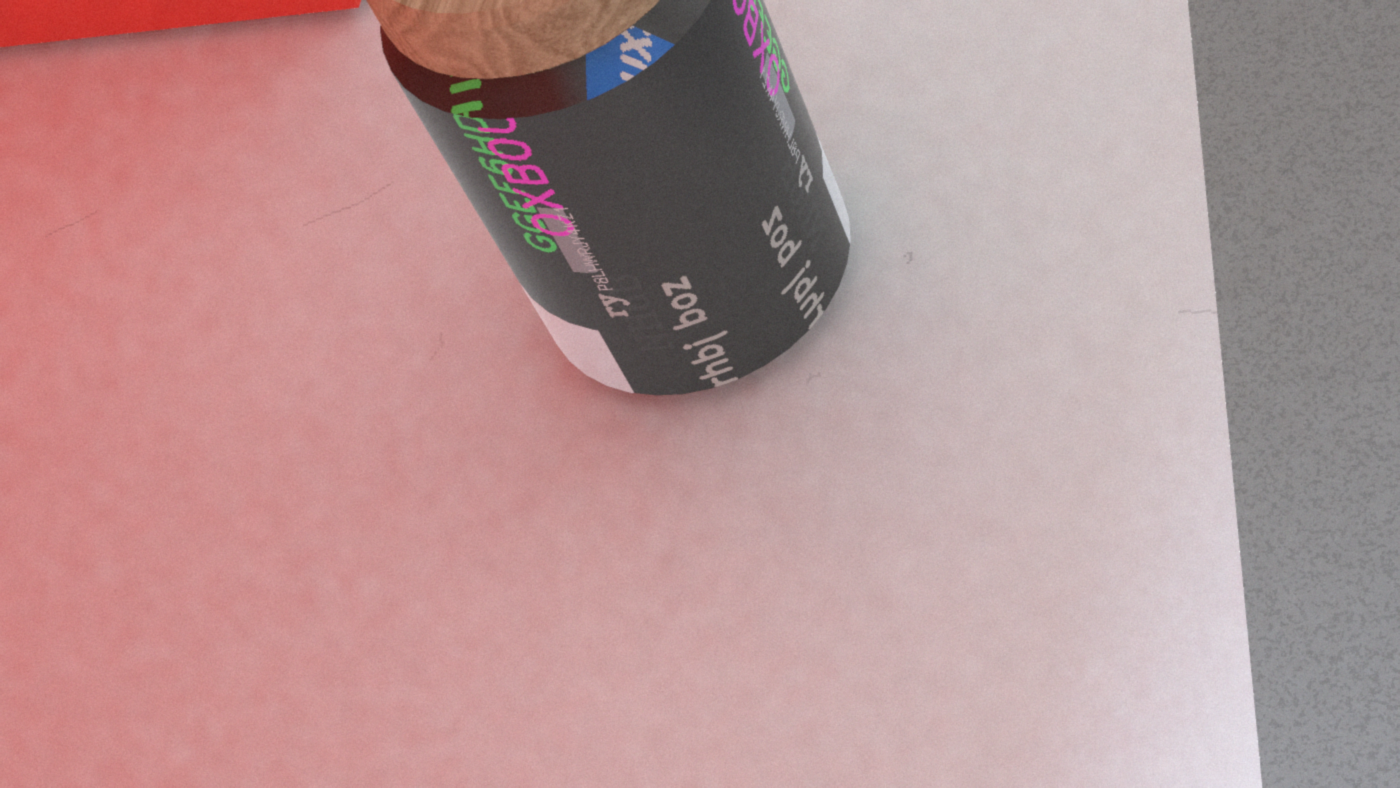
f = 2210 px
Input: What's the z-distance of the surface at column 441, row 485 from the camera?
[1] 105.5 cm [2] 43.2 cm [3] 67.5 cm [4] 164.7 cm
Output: 2
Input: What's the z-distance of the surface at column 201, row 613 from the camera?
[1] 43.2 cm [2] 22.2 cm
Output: 1
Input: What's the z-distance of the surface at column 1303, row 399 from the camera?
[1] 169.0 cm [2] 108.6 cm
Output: 2
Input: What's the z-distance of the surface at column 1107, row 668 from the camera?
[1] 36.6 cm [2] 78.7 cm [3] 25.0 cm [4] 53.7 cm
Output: 1
